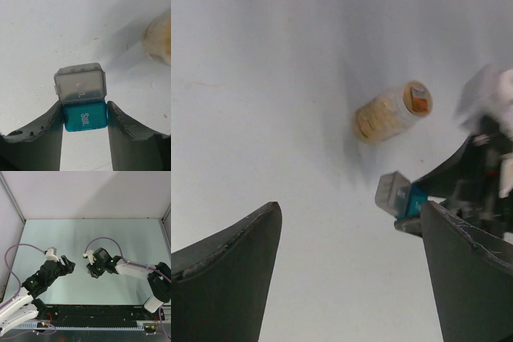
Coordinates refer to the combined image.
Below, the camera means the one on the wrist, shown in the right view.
The camera sees the tan bottle at pixel (392,112) at a depth of 31.0 cm.
For the tan bottle at pixel (392,112), the width is 4.6 cm.
